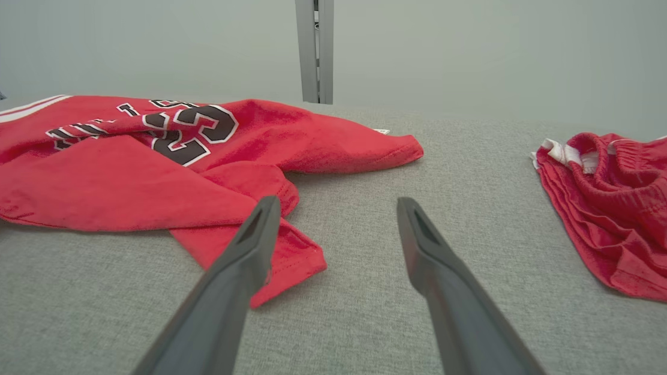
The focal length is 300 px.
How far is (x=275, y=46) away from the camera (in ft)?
2.15

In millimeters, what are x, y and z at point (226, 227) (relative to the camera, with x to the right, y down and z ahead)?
(-70, 26, 195)

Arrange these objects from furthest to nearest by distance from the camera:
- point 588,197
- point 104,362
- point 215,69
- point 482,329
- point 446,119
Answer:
point 215,69
point 446,119
point 588,197
point 104,362
point 482,329

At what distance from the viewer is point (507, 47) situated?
590 mm

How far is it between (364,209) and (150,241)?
0.16m

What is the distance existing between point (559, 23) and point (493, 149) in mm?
450

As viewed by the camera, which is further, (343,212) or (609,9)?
(609,9)

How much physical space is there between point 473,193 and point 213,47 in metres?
0.67

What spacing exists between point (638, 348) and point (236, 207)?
246 mm

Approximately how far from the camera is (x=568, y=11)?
0.54 m

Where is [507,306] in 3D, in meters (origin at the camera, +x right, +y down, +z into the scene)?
(0.102, 0.070, 0.176)

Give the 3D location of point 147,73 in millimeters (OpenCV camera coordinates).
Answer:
(-475, -292, 735)

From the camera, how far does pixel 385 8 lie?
58.0 cm

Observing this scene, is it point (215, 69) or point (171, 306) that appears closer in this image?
point (171, 306)

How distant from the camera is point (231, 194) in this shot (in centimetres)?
20.2

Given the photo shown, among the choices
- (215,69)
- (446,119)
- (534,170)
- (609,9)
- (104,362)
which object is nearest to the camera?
(104,362)

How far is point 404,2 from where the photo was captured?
57.1 cm

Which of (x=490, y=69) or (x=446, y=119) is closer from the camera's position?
(x=446, y=119)

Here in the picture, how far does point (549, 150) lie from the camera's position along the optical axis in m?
0.28

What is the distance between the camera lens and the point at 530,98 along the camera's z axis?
64.1 centimetres

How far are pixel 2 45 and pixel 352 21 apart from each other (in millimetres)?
959

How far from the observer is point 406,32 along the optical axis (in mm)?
602

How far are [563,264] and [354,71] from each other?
572 mm
